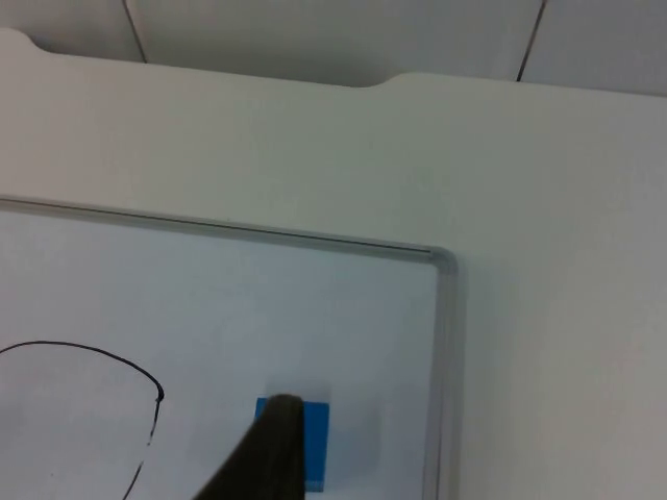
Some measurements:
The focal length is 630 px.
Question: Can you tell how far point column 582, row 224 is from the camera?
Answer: 56.3 centimeters

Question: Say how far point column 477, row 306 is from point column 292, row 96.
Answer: 28.5 centimeters

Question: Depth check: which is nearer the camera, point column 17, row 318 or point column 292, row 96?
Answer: point column 17, row 318

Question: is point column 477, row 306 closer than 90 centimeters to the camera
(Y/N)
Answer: Y

